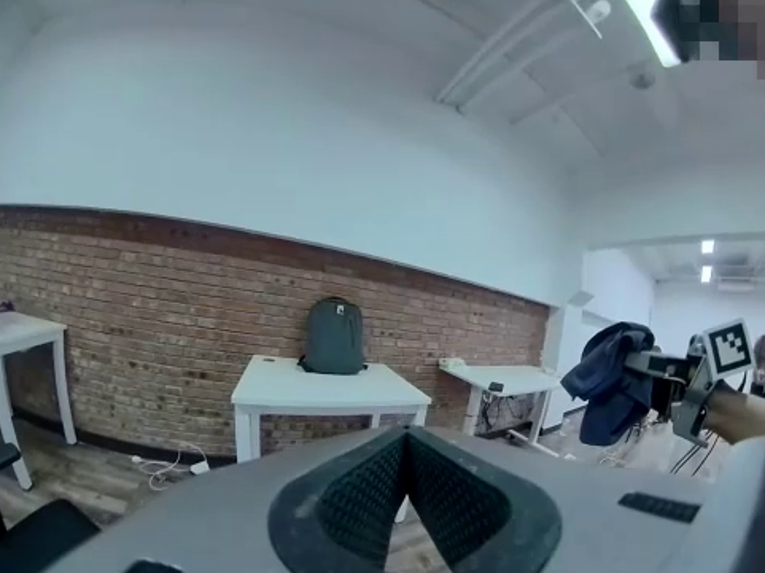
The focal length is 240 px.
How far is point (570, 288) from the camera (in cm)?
216.7
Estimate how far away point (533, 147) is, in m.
1.927
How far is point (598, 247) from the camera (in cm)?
200.6
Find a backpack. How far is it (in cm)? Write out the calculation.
Position in the image: (331, 322)
Endpoints: (307, 335), (361, 335)
Apparent size = 361 - 307 = 54 px
Physical size ≈ 27.5 cm
Distance = focal length × physical size / apparent size = 240 × 27.5 / 54 = 122.2 cm
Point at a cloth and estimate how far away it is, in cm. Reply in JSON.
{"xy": [617, 395], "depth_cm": 28.4}
